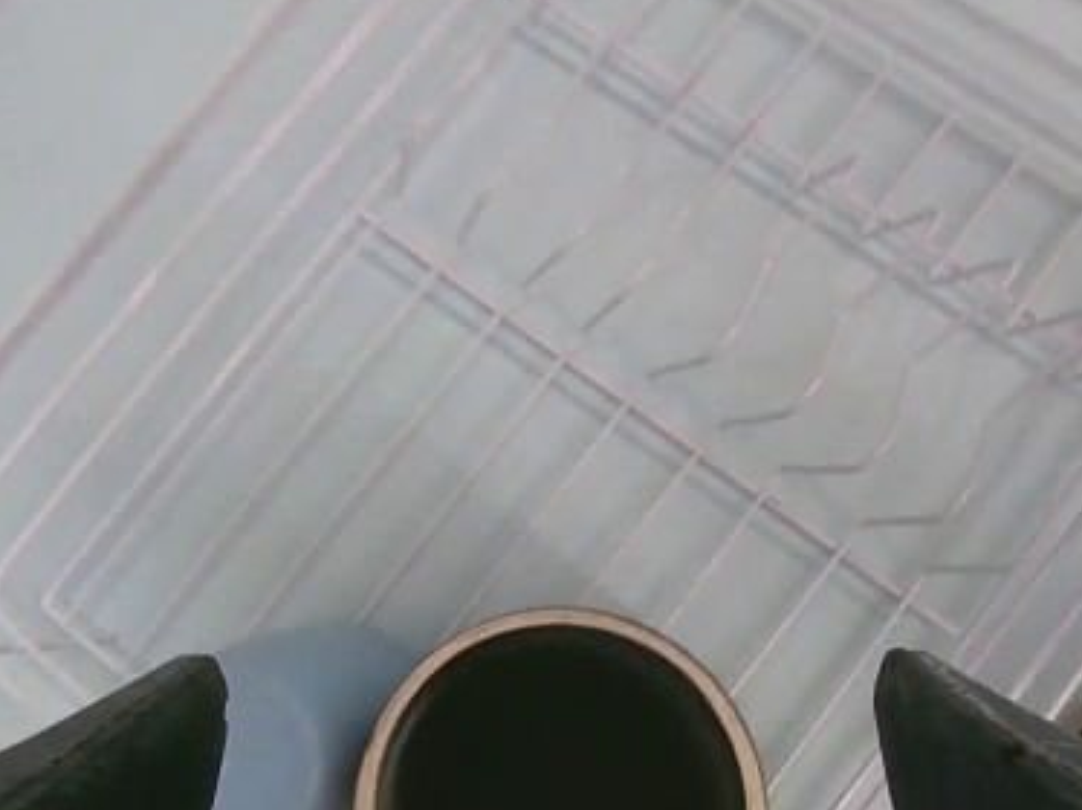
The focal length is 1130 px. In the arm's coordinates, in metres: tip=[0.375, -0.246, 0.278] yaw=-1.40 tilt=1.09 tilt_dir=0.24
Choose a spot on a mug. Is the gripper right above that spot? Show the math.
Mug: at (559, 782)
Going straight down, the gripper lands at: (622, 724)
Offset right in the picture: about -0.016 m
Offset up in the picture: about -0.015 m
Picture right, in the arm's axes = (cos(yaw), sin(yaw)) = (cos(-1.40), sin(-1.40)) = (0.170, -0.985)
Picture up, in the arm's axes = (-sin(yaw), cos(yaw)) = (0.985, 0.170)
Move = offset right * picture right + offset up * picture up = -0.016 * (0.170, -0.985) + (-0.015) * (0.985, 0.170) = (-0.017, 0.013) m
Goal = tip + move = (0.375, -0.246) + (-0.017, 0.013) = (0.358, -0.233) m
Length of the move = sqrt((-0.017)^2 + 0.013^2) = 0.021 m
Lined up (within 0.02 m)? 0.021 >= 0.02, so no
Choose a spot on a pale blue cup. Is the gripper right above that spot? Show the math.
Pale blue cup: at (308, 692)
Going straight down, the gripper lands at: (622, 724)
Offset right in the picture: about -0.084 m
Offset up in the picture: about 0.009 m
Picture right, in the arm's axes = (cos(yaw), sin(yaw)) = (cos(-1.40), sin(-1.40)) = (0.170, -0.985)
Picture up, in the arm's axes = (-sin(yaw), cos(yaw)) = (0.985, 0.170)
Move = offset right * picture right + offset up * picture up = -0.084 * (0.170, -0.985) + 0.009 * (0.985, 0.170) = (-0.005, 0.084) m
Goal = tip + move = (0.375, -0.246) + (-0.005, 0.084) = (0.370, -0.162) m
Length of the move = sqrt((-0.005)^2 + 0.084^2) = 0.084 m
Lined up (within 0.02 m)? 0.084 >= 0.02, so no
